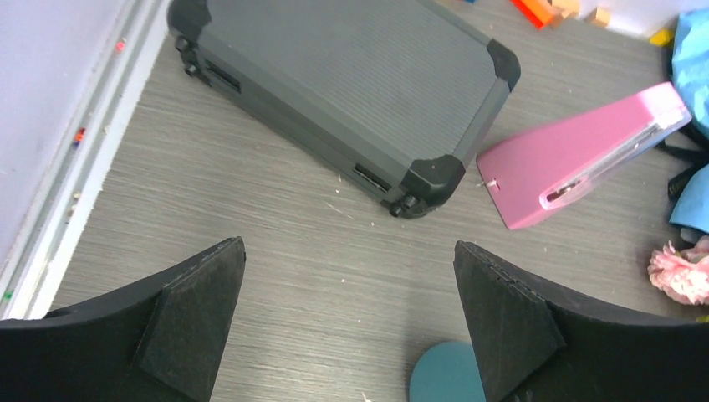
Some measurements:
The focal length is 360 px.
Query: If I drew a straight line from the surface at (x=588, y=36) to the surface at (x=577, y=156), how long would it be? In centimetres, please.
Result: 36.5 cm or so.
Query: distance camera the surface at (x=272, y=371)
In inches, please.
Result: Looks like 14.0 in.
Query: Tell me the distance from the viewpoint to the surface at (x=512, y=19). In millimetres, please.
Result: 558 mm from the camera.
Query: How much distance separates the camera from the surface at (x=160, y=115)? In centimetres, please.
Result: That's 40.9 cm.
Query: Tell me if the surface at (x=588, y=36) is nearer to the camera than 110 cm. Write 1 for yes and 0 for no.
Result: 1
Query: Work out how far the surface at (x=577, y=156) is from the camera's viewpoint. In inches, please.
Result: Close to 13.6 in.
